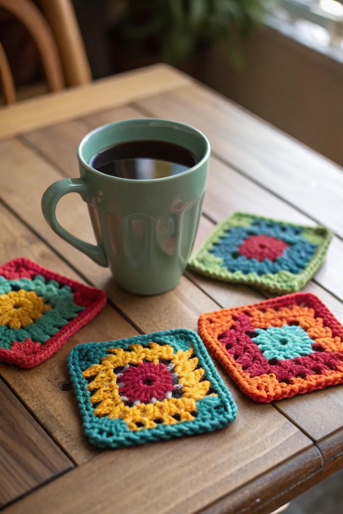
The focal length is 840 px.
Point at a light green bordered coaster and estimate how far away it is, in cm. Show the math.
Location: (262, 252)
Edge pixels: (193, 253), (325, 252)
Size in pixels = √((325 − 193)² + (253 − 252)²) = 132 px
True size ≈ 9.8 cm
Depth = focal length × true size / size in pixels = 840 × 9.8 / 132 = 62.4 cm
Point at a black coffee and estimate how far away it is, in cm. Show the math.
Location: (143, 160)
Edge pixels: (90, 161), (196, 159)
Size in pixels = √((196 − 90)² + (161 − 159)²) = 106 px
True size ≈ 7.4 cm
Depth = focal length × true size / size in pixels = 840 × 7.4 / 106 = 58.6 cm
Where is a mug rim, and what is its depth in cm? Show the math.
Location: (144, 120)
Edge pixels: (77, 151), (210, 147)
Size in pixels = √((210 − 77)² + (151 − 147)²) = 133 px
True size ≈ 8.9 cm
Depth = focal length × true size / size in pixels = 840 × 8.9 / 133 = 56.2 cm
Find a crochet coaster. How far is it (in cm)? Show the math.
Location: (148, 389)
Edge pixels: (74, 386), (228, 392)
Size in pixels = √((228 − 74)² + (392 − 386)²) = 154 px
True size ≈ 9.5 cm
Depth = focal length × true size / size in pixels = 840 × 9.5 / 154 = 51.8 cm
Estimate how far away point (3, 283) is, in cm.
59.2
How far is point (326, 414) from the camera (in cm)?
51.0
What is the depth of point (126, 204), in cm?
53.9
